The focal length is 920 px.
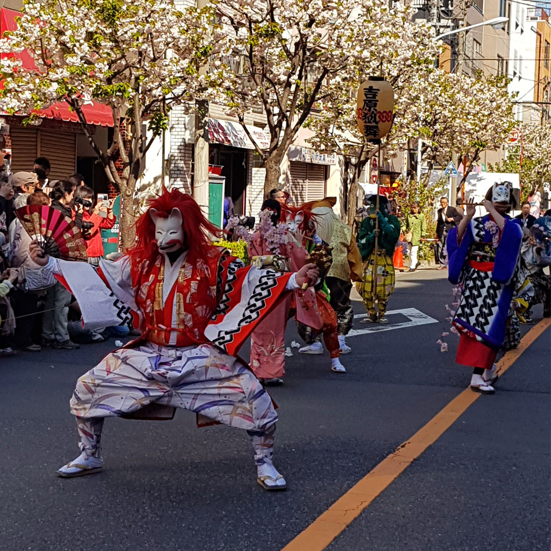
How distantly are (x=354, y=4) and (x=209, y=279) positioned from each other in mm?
13413

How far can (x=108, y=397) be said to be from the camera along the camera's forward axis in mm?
4812

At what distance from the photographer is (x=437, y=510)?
4609 millimetres

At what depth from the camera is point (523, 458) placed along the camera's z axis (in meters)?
5.72

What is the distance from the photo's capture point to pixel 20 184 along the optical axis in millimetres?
10570

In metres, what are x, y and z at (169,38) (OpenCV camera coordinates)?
(-1.65, -3.71, 14.32)

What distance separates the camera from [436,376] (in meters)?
8.62

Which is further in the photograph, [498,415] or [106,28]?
[106,28]

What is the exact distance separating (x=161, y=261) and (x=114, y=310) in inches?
14.7

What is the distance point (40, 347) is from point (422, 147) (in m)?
25.4

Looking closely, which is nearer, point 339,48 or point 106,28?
point 106,28

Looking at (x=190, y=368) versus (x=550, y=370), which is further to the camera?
(x=550, y=370)

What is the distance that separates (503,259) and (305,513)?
149 inches

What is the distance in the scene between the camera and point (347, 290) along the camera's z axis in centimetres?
1018

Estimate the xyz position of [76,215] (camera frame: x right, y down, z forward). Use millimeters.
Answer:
(-2297, -693, 10578)

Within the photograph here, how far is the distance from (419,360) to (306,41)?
9268 mm

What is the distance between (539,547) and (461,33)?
37.1 meters

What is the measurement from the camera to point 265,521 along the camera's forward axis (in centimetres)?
437

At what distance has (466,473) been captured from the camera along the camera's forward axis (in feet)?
17.4

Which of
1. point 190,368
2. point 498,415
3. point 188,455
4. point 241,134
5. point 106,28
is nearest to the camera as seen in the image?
point 190,368

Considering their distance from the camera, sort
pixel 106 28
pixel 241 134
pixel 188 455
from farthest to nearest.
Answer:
pixel 241 134, pixel 106 28, pixel 188 455

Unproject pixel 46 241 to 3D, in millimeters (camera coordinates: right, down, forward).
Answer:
(-1652, -246, 6590)

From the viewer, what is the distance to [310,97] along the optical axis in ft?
62.2
